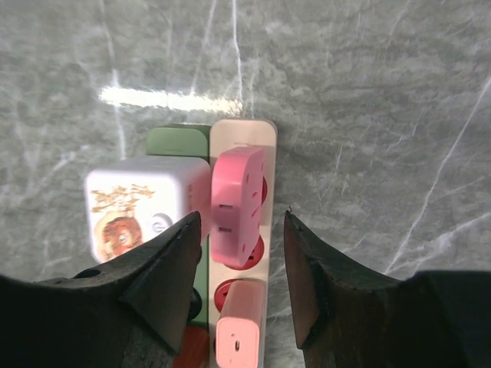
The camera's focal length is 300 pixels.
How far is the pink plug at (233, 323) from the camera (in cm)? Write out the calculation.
Physical span ≈ 2.7 cm
Endpoints: (217, 322), (260, 326)
Apparent span = sqrt((260 - 217)^2 + (326 - 322)^2) = 43 px
Depth = focal length * physical span / apparent span = 300 * 2.7 / 43 = 18.8 cm
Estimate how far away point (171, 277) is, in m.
0.099
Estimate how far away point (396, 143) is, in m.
0.224
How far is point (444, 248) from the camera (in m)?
0.239
